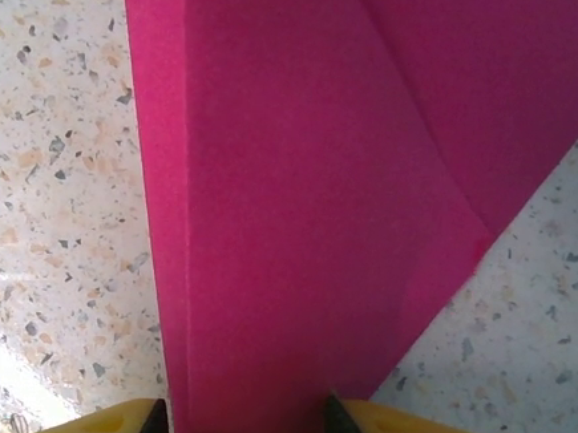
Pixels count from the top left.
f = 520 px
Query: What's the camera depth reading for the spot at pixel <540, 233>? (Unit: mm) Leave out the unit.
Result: 108
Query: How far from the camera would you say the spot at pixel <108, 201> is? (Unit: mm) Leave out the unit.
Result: 105
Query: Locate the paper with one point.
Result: <304, 174>
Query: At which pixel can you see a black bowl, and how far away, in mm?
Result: no black bowl in view
